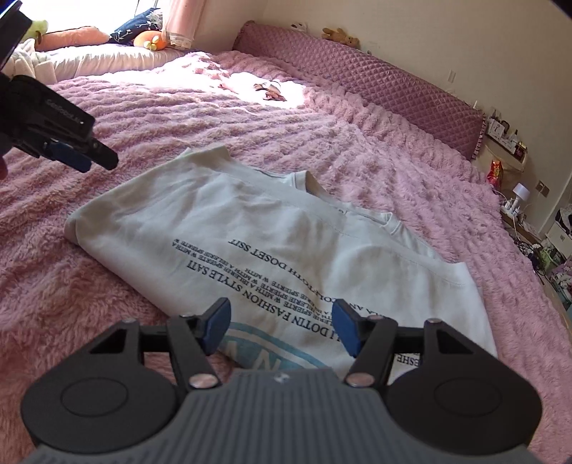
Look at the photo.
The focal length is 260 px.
closer one? point x=203, y=20 / the partly folded white T-shirt at x=250, y=243
a: the partly folded white T-shirt at x=250, y=243
b: point x=203, y=20
a
closer one? point x=322, y=207 / the headboard at x=358, y=75
a: the headboard at x=358, y=75
b: point x=322, y=207
b
closer one? point x=456, y=207 / point x=377, y=45
a: point x=456, y=207
b: point x=377, y=45
a
closer one? point x=326, y=265 / point x=70, y=299
a: point x=326, y=265
b: point x=70, y=299
b
So how far away from us is point x=110, y=118 in this picture?
a: 65.9 inches
b: 33.9 inches
c: 9.0 inches
d: 17.4 inches
d
How much distance lies between the partly folded white T-shirt at x=250, y=243 and the headboard at x=358, y=75, point to point?
a: 146.1 inches
b: 289.7 inches
c: 574.3 inches
d: 73.7 inches
d
I need the actual distance from point x=70, y=299 to point x=203, y=20, not the on-screen one.
a: 156.1 inches
b: 74.8 inches
c: 35.9 inches
b
Not the pixel distance, the real one: how far is point x=456, y=207 from point x=110, y=118?
a: 40.0 inches
b: 86.2 inches
c: 18.6 inches
a
